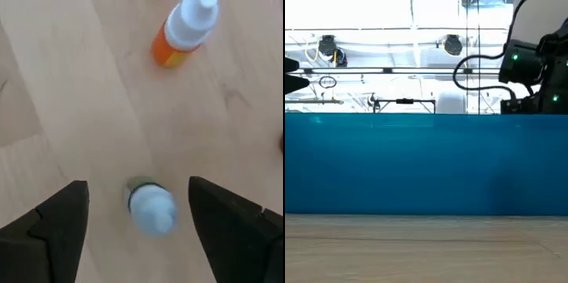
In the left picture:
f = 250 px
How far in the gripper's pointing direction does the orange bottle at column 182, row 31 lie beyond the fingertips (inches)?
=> 0.5in
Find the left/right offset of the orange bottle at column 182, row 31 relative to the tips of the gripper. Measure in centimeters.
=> right by 1.5cm
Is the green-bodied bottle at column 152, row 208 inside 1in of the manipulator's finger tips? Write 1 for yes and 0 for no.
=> 1
